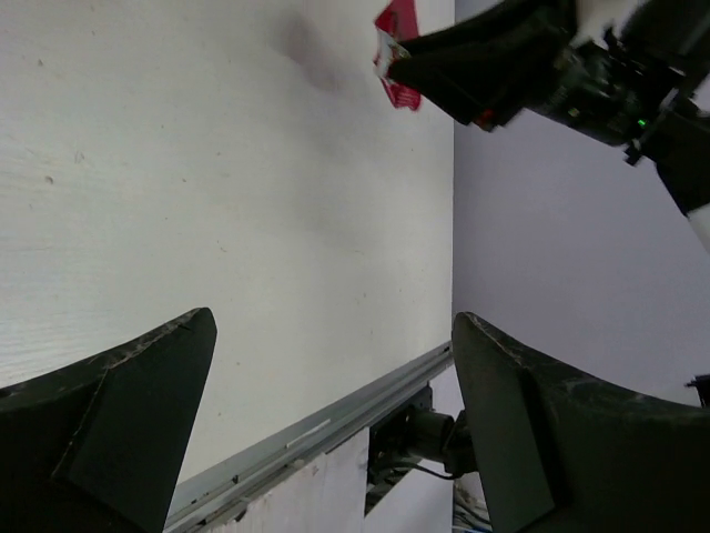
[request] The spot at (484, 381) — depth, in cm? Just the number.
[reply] 11.4
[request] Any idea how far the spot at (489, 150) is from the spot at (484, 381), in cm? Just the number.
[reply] 75.6
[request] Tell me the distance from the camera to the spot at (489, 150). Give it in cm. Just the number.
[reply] 79.2
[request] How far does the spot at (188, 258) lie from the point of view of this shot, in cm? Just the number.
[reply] 28.6
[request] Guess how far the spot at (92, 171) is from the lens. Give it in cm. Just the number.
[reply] 23.1
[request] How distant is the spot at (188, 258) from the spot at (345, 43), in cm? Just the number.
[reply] 29.8
